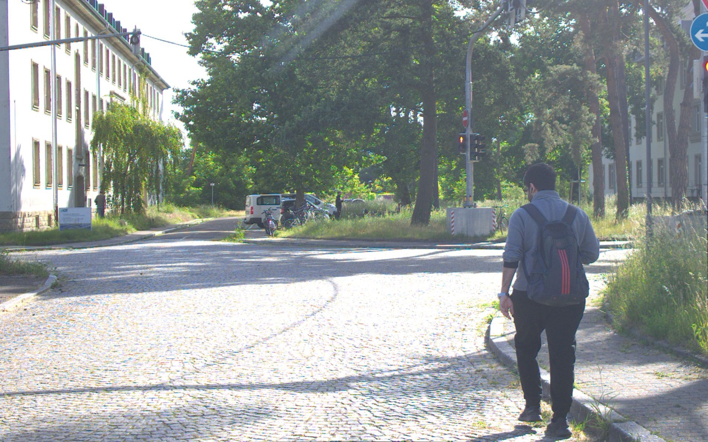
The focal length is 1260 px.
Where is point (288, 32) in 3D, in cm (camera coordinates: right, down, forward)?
(-298, -867, 5976)

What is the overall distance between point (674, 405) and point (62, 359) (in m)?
6.22

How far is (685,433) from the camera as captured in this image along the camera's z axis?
7778 mm

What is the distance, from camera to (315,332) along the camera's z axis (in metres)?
14.5

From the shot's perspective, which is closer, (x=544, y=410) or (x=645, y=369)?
(x=544, y=410)

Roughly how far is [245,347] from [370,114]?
3259 cm

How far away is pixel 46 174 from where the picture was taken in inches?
2202

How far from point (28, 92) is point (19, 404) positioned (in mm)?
44995

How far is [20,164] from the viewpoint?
5142 cm

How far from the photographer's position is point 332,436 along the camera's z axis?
8.16 metres

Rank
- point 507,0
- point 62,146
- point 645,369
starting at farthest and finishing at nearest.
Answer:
1. point 62,146
2. point 507,0
3. point 645,369

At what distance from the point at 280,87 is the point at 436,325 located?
43580 millimetres

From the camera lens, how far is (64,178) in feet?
198

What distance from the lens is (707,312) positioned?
1140 centimetres

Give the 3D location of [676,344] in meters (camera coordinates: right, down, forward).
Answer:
(2.96, 1.16, 11.52)

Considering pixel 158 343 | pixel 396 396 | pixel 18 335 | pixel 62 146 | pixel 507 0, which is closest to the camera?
pixel 396 396

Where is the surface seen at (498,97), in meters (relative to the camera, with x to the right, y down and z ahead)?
(5.05, -4.08, 43.53)

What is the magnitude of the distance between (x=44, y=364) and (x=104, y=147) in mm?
60806

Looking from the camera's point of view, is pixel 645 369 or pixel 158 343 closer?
pixel 645 369

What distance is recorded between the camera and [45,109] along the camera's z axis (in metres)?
56.2

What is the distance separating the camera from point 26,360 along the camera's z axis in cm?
1224

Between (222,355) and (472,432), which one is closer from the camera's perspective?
(472,432)

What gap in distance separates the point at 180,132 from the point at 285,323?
56.8 metres
